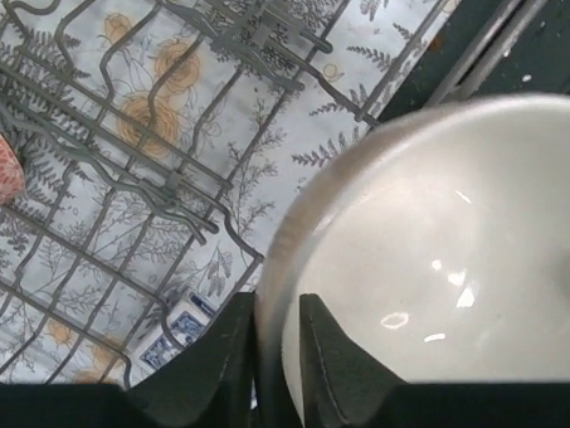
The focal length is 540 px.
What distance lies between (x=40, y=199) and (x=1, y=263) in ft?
0.205

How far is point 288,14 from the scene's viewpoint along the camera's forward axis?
305mm

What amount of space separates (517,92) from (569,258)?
175mm

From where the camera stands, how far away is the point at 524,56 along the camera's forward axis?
301 millimetres

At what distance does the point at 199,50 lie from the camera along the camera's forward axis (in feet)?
1.042

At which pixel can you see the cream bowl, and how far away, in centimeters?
[496, 223], 16.9 centimeters

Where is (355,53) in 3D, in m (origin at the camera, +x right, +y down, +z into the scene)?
(0.040, -0.091, 0.310)

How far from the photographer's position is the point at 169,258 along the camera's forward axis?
1.204ft

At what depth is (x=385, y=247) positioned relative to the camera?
0.555 feet

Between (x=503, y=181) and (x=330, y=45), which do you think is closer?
(x=503, y=181)

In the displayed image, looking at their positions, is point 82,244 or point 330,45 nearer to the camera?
point 330,45

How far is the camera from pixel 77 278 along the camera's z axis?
38.1 centimetres

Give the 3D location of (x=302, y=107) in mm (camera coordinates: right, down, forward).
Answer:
(10, -63, 324)

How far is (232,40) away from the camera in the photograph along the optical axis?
31.3 cm

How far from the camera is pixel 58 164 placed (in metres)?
0.351

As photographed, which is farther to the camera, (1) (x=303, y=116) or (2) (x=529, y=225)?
(1) (x=303, y=116)

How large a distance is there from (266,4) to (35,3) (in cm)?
13.6

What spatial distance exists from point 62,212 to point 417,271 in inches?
10.62
